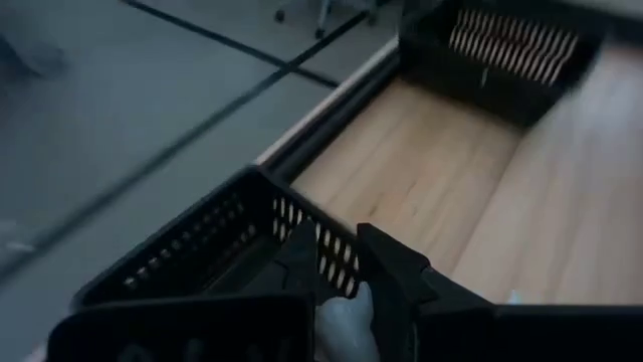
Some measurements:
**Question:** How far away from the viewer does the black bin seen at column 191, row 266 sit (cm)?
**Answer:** 19.2 centimetres.

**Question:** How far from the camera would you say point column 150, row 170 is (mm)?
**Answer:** 1380 millimetres.

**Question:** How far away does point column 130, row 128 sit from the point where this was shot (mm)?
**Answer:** 1562 millimetres.

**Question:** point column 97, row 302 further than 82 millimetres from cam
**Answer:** Yes.

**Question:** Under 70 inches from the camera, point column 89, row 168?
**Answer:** Yes.

